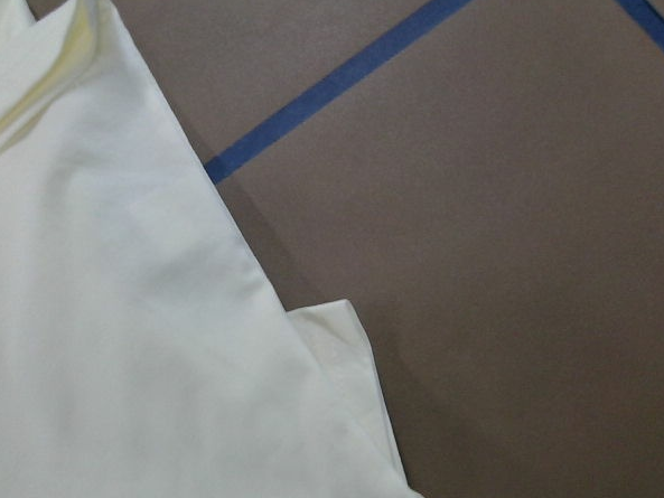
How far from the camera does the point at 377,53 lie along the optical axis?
206mm

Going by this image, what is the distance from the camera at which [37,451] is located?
0.658 ft

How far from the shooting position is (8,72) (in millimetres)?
217

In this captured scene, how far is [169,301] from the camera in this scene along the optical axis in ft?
0.66

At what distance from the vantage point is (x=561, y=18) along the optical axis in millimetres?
196

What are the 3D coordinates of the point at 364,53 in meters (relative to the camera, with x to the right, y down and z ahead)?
(0.013, -0.078, 0.207)

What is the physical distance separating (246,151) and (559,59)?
0.12 m

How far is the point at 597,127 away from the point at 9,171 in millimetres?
236

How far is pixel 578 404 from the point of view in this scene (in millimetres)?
173

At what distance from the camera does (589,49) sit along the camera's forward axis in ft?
0.63

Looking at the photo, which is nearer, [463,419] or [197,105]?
[463,419]

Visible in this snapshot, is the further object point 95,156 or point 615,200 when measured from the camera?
point 95,156

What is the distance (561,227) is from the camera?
0.18m

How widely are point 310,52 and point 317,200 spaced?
6.2cm

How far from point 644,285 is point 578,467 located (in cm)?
6.5

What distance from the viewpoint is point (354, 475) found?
179 mm

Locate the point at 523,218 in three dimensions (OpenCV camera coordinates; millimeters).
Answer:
(69, -11, 186)

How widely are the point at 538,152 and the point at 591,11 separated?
0.06m

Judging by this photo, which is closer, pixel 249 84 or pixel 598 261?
pixel 598 261

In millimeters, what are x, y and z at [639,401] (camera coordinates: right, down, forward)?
(102, 51, 170)

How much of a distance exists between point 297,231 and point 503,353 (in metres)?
0.09
